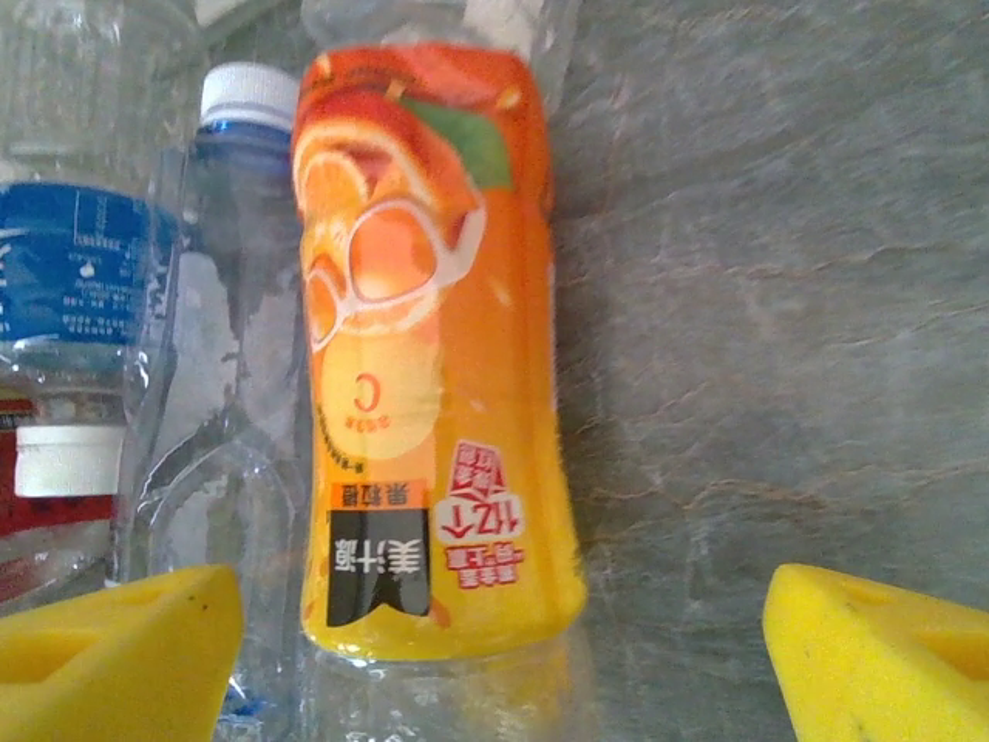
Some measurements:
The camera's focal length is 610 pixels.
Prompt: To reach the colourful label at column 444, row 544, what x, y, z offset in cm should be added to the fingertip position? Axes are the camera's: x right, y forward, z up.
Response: -1.1, 1.7, 0.3

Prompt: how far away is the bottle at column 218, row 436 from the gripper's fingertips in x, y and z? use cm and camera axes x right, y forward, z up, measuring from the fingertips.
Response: -8.4, 8.5, 1.4

